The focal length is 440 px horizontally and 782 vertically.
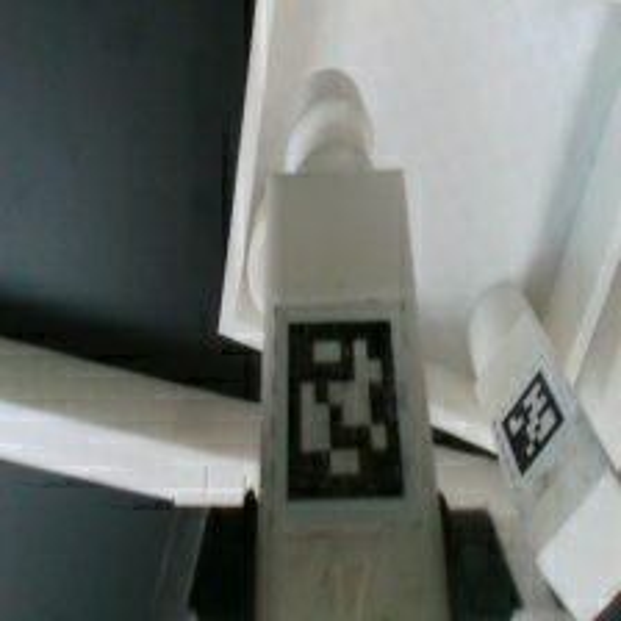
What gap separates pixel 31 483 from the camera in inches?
10.20

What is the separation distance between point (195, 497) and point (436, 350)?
13.3cm

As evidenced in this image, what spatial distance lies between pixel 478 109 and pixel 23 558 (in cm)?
30.2

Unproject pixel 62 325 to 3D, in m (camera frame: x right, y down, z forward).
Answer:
(-0.133, 0.006, 0.231)

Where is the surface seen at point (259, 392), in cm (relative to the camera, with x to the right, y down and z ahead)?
(-3.1, 2.7, 24.2)

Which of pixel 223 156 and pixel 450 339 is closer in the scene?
pixel 223 156

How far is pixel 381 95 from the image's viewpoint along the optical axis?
0.657 feet

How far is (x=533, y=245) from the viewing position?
0.220 metres

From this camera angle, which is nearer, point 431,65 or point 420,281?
point 431,65

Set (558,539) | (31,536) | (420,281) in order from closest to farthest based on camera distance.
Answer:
(558,539), (420,281), (31,536)

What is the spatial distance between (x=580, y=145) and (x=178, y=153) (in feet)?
0.623

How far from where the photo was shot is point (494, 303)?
222 millimetres

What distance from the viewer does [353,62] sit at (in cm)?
19.6

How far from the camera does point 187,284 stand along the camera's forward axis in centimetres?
22.6

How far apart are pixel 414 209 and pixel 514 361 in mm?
60

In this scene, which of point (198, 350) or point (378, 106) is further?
point (198, 350)

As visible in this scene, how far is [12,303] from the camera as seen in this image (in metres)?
0.227

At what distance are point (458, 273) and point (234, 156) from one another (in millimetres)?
117

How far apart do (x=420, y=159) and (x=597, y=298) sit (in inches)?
3.55

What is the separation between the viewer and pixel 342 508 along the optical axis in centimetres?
7.1

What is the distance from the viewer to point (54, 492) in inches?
10.27

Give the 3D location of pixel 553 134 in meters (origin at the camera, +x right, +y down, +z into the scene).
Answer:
(0.111, -0.045, 0.205)

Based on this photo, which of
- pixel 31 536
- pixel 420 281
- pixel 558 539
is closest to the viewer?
pixel 558 539
